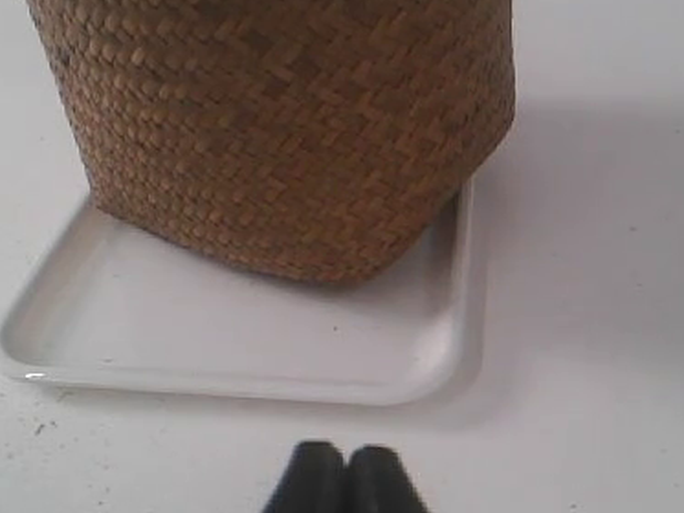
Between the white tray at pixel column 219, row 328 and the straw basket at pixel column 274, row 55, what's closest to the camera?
straw basket
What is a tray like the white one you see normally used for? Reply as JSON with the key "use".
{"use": "holding or carrying items"}
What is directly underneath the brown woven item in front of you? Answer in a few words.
A white tray.
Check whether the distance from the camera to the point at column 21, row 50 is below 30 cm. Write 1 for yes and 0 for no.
0
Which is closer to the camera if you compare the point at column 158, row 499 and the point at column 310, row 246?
point at column 158, row 499
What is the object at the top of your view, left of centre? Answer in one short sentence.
It is a brown woven basket.
